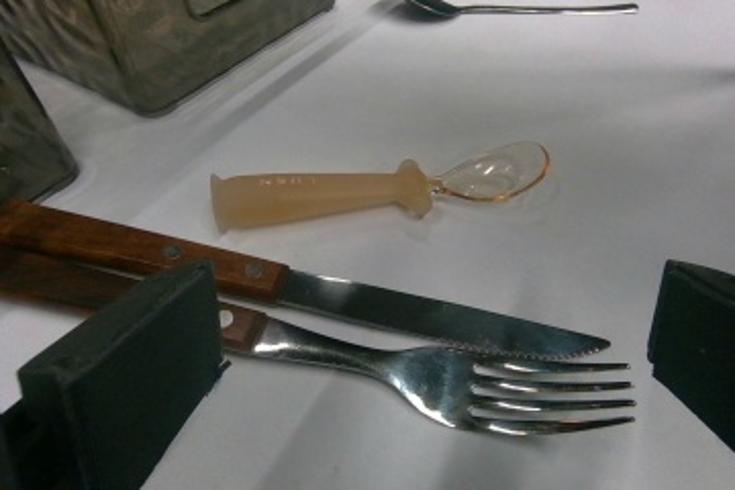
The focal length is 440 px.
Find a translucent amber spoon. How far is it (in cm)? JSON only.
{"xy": [274, 199], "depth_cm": 15.6}
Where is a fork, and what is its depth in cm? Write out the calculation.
Location: (476, 393)
Edges: (431, 417), (440, 348)
Apparent size = √((440 - 431)² + (417 - 348)²) = 70 px
Physical size ≈ 2.0 cm
Distance from the camera = focal length × physical size / apparent size = 440 × 2.0 / 70 = 12.6 cm
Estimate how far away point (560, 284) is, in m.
0.159
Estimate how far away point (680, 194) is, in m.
0.195
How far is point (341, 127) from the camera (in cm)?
20.3
